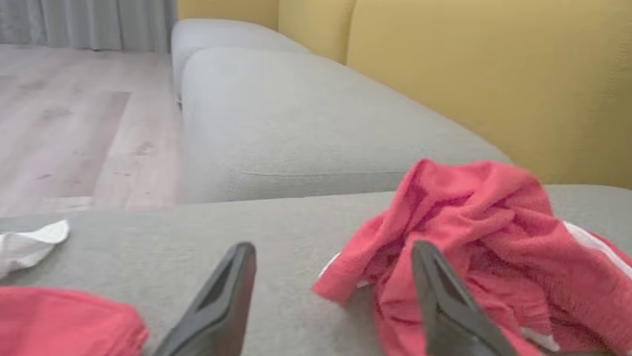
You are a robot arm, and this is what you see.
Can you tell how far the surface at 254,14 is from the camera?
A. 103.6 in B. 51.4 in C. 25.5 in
A. 103.6 in
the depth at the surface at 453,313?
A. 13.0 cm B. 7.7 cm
B. 7.7 cm
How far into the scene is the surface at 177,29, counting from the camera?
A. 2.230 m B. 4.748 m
A. 2.230 m
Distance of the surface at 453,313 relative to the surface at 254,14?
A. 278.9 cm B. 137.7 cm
A. 278.9 cm
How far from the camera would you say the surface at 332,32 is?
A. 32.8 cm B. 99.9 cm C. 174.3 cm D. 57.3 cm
C. 174.3 cm
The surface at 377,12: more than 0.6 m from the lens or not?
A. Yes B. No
A. Yes
